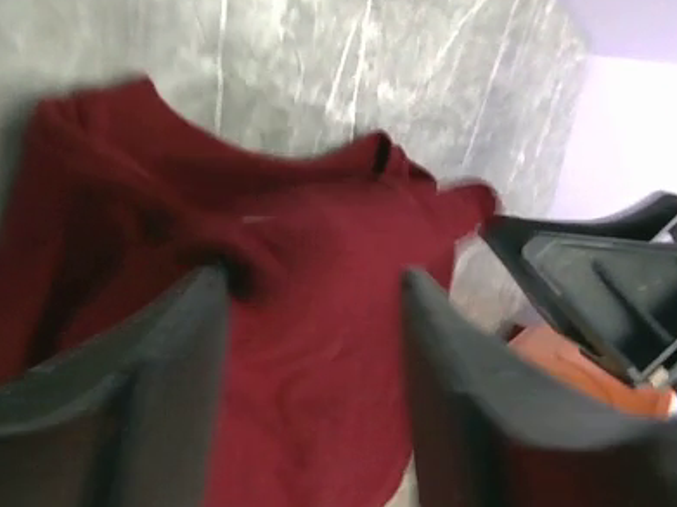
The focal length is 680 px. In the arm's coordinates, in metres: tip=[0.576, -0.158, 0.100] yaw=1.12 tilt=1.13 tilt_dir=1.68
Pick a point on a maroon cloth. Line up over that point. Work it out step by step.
Maroon cloth: pixel (128, 196)
Where the gripper would land: (97, 218)
Offset right in the image ~ 0.006 m
Offset up in the image ~ 0.005 m
Image right, in the arm's axes = (cos(yaw), sin(yaw)) = (cos(1.12), sin(1.12)) = (0.436, 0.900)
Image up, in the arm's axes = (-sin(yaw), cos(yaw)) = (-0.900, 0.436)
Move = offset right * image right + offset up * image up = 0.006 * (0.436, 0.900) + 0.005 * (-0.900, 0.436) = (-0.002, 0.008) m
New position = tip + move = (0.576, -0.158) + (-0.002, 0.008) = (0.574, -0.150) m
Distance to move = sqrt((-0.002)**2 + 0.008**2) = 0.008 m
Lined up before the move (within 0.02 m)? 0.008 < 0.02, so yes
